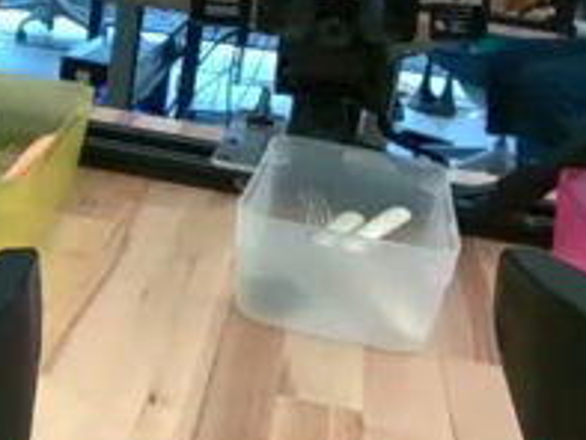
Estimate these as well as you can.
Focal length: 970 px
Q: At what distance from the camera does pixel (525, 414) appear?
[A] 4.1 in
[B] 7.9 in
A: A
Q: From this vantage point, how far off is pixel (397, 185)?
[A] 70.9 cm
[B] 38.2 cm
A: A
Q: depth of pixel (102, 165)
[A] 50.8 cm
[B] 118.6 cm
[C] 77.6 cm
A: C
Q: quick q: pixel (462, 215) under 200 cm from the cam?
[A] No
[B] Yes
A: B
